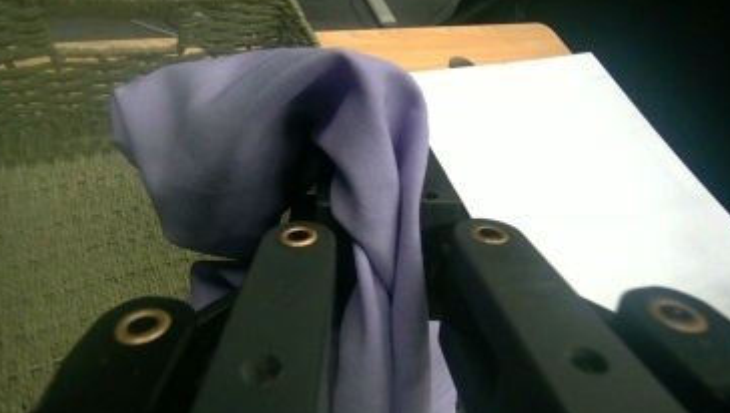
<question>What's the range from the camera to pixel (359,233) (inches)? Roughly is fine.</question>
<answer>around 3 in</answer>
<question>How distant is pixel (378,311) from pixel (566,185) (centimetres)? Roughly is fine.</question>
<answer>around 49 cm</answer>
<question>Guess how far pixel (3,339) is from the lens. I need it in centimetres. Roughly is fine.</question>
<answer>around 25 cm</answer>
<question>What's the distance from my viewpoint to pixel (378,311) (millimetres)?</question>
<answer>around 84 mm</answer>
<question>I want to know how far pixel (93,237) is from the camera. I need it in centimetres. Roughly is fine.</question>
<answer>around 30 cm</answer>
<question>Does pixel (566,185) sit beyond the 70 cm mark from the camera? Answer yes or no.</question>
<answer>no</answer>
